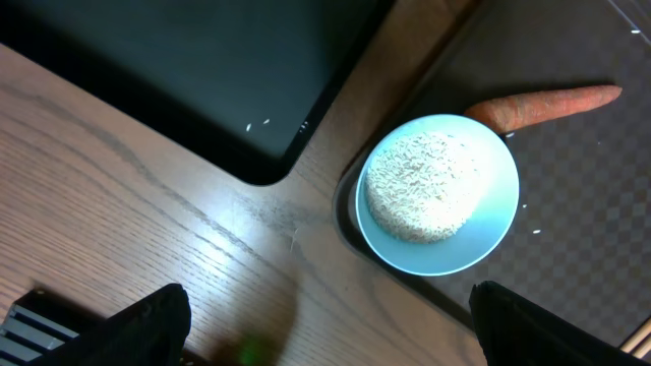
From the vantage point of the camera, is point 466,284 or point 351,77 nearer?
point 351,77

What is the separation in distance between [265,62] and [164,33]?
79 millimetres

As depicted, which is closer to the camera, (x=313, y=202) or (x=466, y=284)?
(x=313, y=202)

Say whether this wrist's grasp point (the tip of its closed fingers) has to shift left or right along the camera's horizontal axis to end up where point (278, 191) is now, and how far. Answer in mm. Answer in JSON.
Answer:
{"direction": "left", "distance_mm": 41}

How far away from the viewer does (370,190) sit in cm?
27.2

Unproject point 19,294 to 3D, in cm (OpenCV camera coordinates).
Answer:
(-27.1, 9.7, 28.7)

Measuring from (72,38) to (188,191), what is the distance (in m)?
0.14

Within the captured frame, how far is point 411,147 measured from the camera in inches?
10.47

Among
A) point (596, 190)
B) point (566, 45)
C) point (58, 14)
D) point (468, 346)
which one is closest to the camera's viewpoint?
point (58, 14)

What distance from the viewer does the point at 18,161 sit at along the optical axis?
0.863 feet

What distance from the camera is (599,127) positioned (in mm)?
280

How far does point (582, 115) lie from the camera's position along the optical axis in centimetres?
27.7

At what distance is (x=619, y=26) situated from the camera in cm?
26.4

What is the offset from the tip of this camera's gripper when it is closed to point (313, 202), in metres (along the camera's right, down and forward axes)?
(-0.011, -0.017, 0.189)

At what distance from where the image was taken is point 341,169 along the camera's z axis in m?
0.28

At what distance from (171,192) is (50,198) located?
100 millimetres

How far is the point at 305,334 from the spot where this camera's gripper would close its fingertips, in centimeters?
24.2

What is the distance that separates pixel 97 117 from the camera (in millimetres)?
259

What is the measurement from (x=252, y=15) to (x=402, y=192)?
18.0 cm

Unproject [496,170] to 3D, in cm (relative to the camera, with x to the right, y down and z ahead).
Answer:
(13.0, -1.0, 25.3)

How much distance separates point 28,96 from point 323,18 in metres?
0.23

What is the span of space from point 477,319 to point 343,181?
7.57 inches

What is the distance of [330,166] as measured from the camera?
278mm

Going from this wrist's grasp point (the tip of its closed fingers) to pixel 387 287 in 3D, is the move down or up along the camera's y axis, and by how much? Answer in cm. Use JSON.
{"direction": "down", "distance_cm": 6.2}

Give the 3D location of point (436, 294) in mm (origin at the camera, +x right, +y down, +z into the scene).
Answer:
(101, 102, 305)

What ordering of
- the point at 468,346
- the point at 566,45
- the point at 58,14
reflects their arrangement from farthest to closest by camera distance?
the point at 468,346
the point at 566,45
the point at 58,14

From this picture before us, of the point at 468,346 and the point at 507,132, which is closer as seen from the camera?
the point at 507,132
